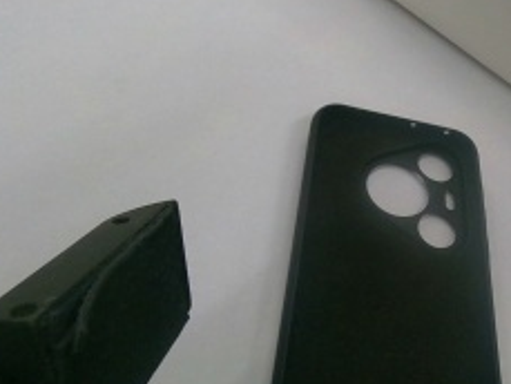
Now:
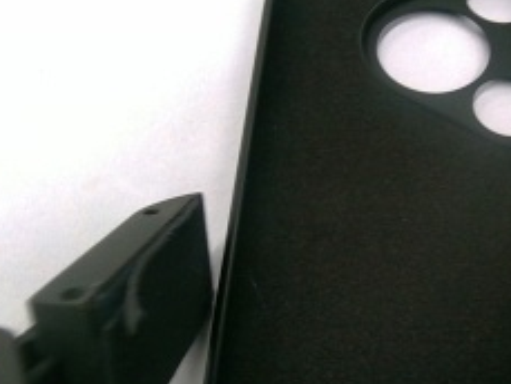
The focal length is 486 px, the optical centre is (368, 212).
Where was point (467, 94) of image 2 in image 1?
[415, 220]
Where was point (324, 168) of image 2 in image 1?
[337, 251]
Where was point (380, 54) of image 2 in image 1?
[368, 187]
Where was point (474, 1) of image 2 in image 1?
[422, 164]
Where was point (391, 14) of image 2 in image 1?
[376, 163]
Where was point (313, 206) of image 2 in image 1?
[330, 273]
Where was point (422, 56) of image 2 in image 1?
[392, 193]
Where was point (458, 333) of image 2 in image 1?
[406, 351]
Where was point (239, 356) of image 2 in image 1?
[290, 352]
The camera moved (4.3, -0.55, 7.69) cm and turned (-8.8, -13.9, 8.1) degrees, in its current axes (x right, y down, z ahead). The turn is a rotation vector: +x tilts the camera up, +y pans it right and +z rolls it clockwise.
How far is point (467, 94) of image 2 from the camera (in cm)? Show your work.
In image 1: (415, 220)
Lens distortion: small
Corrected for the turn = (415, 220) rotated by (8.8, 13.9, -8.1) degrees = (536, 127)
Disparity in x = 536 - 467 = 69 px
Pixels from centre = 536 - 368 = 168 px
Depth = (focal length × move right - pixels from centre × move ahead) / disparity = (486 × 4.3 - 168 × 7.69) / 69 = (2089.8 - 1291.92) / 69 = 797.88 / 69 = 11.6 cm
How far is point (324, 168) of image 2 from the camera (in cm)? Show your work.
In image 1: (337, 251)
Lens distortion: small
Corrected for the turn = (337, 251) rotated by (8.8, 13.9, -8.1) degrees = (456, 172)
Disparity in x = 456 - 324 = 132 px
Pixels from centre = 456 - 368 = 88 px
Depth = (focal length × move right - pixels from centre × move ahead) / disparity = (486 × 4.3 - 88 × 7.69) / 132 = (2089.8 - 676.72) / 132 = 1413.08 / 132 = 10.7 cm
